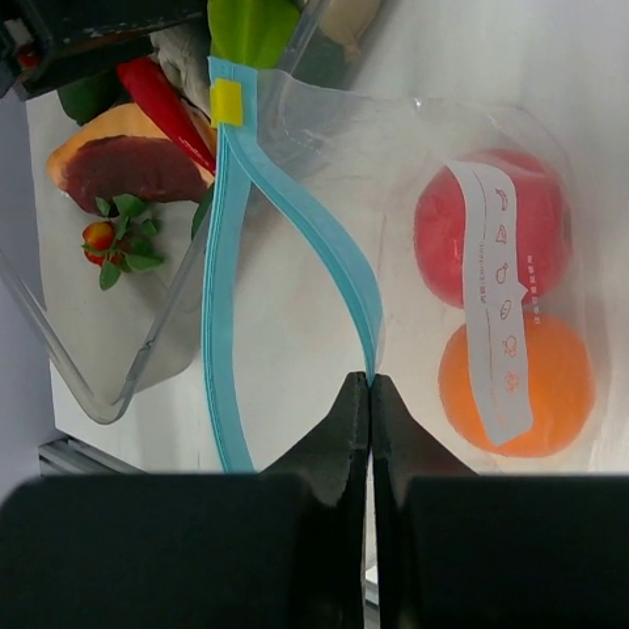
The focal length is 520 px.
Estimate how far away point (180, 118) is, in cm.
36.5
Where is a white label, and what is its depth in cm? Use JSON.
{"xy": [509, 409], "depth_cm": 23.1}
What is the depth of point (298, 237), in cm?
38.3
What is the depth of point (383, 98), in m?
0.328
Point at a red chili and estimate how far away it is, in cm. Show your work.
Location: (142, 77)
Edges: (158, 125), (184, 107)
Size in pixels = √((184 - 158)² + (125 - 107)²) = 32 px
Real size ≈ 2.3 cm
Depth = focal length × real size / size in pixels = 520 × 2.3 / 32 = 37.4 cm
